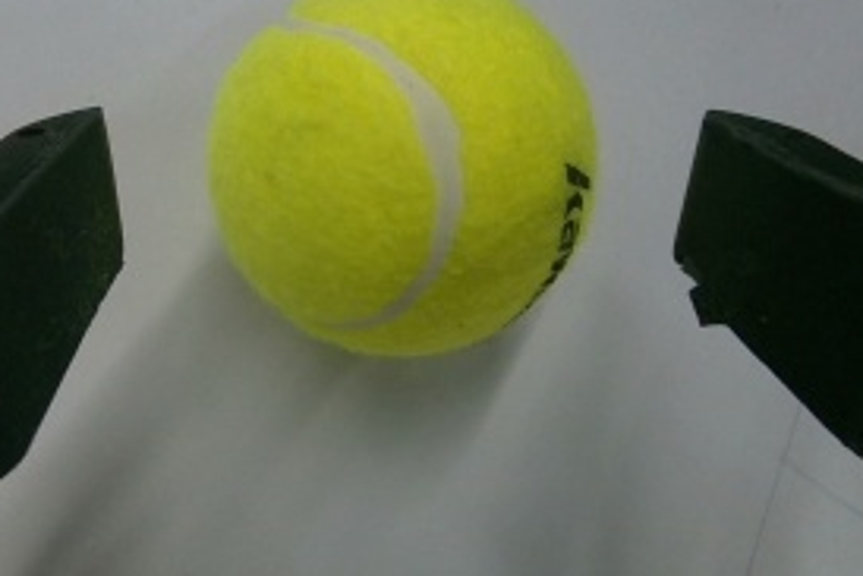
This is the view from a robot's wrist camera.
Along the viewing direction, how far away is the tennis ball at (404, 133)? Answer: ~9.0 cm
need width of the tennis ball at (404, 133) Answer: ~6.0 cm
